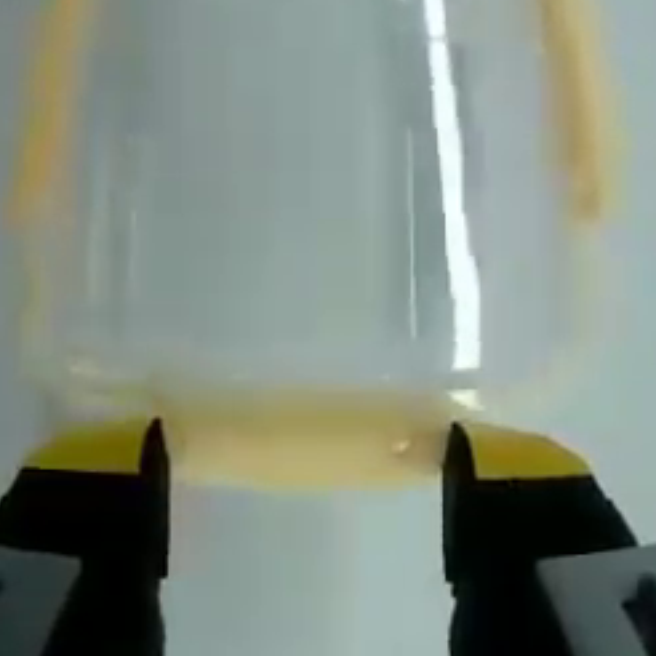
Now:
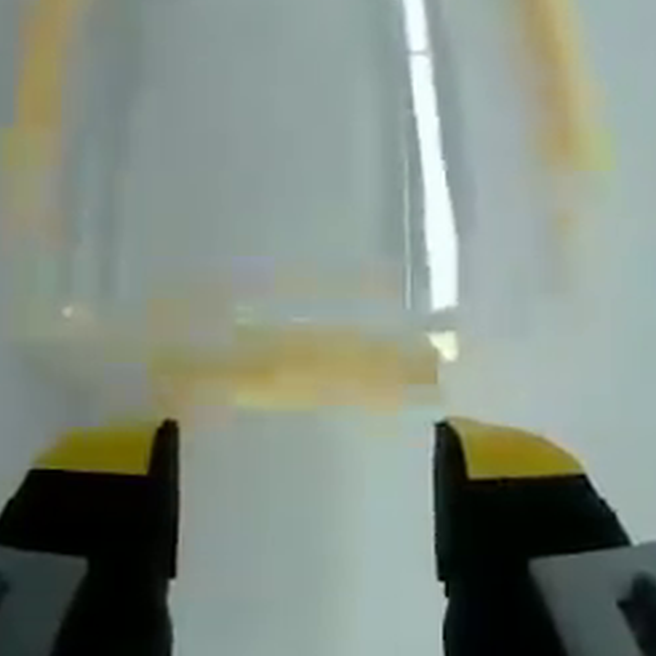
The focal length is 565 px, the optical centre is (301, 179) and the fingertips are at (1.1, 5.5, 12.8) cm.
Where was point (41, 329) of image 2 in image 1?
[51, 351]
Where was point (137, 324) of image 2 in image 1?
[148, 355]
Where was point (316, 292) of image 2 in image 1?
[327, 324]
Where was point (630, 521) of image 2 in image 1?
[634, 524]
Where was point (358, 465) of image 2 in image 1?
[365, 492]
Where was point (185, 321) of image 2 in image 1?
[196, 355]
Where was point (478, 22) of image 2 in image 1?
[496, 36]
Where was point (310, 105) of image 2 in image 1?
[323, 124]
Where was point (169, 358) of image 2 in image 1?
[180, 387]
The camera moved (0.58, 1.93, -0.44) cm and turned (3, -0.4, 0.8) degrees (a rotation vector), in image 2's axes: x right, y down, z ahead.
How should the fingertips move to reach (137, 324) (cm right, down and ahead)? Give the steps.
In image 1: (148, 355)
Lens distortion: large, but it has little effect on this depth
Corrected for the turn = (148, 355) rotated by (-3, 0.4, -0.8) degrees = (152, 390)
Parallax in y = 390 - 324 = 66 px
Pixels from centre = 390 - 179 = 211 px
Depth = (focal length * move down - pixels from centre * move ahead) / parallax = (565 * 1.93 - 211 * (-0.44)) / 66 = (1090.45 - (-92.84)) / 66 = 1183.29 / 66 = 17.9 cm
Right of the camera ~ -5.5 cm
Down from the camera ~ 4.8 cm
From the fingertips = (right, down, depth) - fingertips = (-5.5, 4.8, 17.9) - (1.1, 5.5, 12.8) = (-6.6, -0.7, 5.1) cm
Would closing now pinch that exact spot? no
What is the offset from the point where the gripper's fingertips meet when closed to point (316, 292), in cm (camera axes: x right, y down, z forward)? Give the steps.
In image 1: (327, 324)
Lens distortion: small
Corrected for the turn = (327, 324) rotated by (-3, 0.4, -0.8) degrees = (334, 356)
Parallax in y = 356 - 292 = 64 px
Pixels from centre = 356 - 179 = 177 px
Depth = (focal length * move down - pixels from centre * move ahead) / parallax = (565 * 1.93 - 177 * (-0.44)) / 64 = (1090.45 - (-77.88)) / 64 = 1168.33 / 64 = 18.3 cm
Right of the camera = (x - centre x) * depth / focal length = (316 - 301) * 18.3 / 565 = 0.5 cm
Down from the camera = (y - centre y) * depth / focal length = (292 - 179) * 18.3 / 565 = 3.7 cm
From the fingertips = (right, down, depth) - fingertips = (0.5, 3.7, 18.3) - (1.1, 5.5, 12.8) = (-0.6, -1.8, 5.5) cm
Would closing now pinch that exact spot? no
